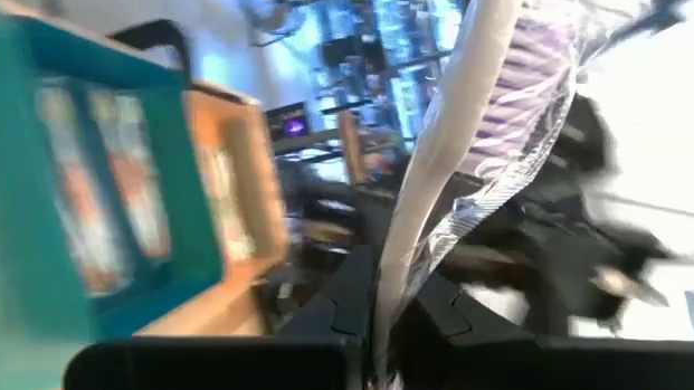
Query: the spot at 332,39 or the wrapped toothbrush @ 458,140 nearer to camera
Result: the wrapped toothbrush @ 458,140
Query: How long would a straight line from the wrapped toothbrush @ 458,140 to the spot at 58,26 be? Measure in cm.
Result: approx. 36.0 cm
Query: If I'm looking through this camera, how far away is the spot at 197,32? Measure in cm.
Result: approx. 222.5 cm
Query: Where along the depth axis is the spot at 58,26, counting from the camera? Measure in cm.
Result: approx. 29.3 cm
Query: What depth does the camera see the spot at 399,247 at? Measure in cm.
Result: approx. 7.6 cm
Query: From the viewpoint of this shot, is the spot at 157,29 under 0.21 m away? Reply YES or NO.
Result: NO
